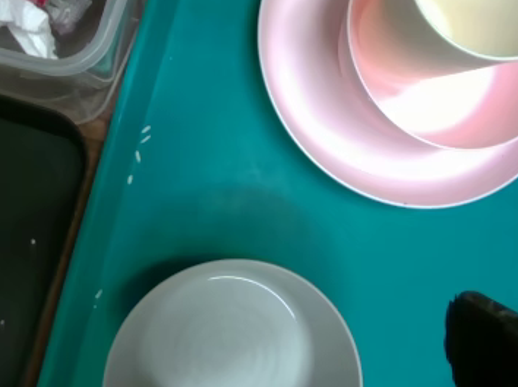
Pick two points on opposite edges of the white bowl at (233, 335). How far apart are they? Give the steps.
True span ~ 10.8 cm
Edge pixels: (117, 331), (350, 331)
Span in the image = 350 - 117 = 233 px
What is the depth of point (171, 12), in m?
0.27
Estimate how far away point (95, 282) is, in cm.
25.7
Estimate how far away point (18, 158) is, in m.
0.26
